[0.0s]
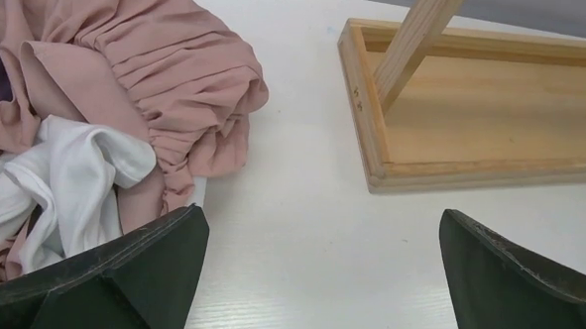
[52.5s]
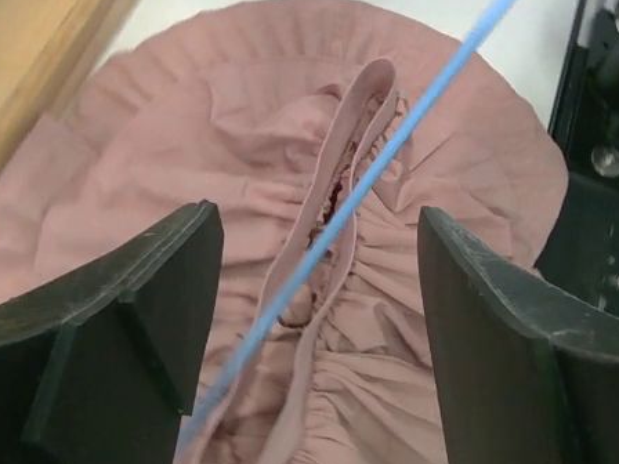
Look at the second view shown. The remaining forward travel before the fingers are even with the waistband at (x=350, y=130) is 170 millimetres.
